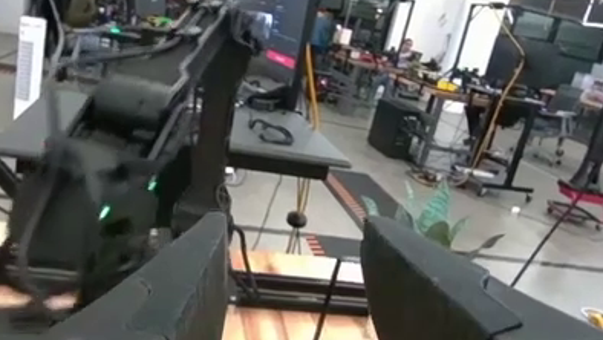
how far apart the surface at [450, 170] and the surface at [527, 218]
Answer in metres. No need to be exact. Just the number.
0.70
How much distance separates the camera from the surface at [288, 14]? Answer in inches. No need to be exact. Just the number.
41
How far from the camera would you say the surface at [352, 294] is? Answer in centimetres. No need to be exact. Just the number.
81
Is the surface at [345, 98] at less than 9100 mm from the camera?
yes
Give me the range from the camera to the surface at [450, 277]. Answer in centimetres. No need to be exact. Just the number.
8
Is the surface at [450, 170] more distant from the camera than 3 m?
yes
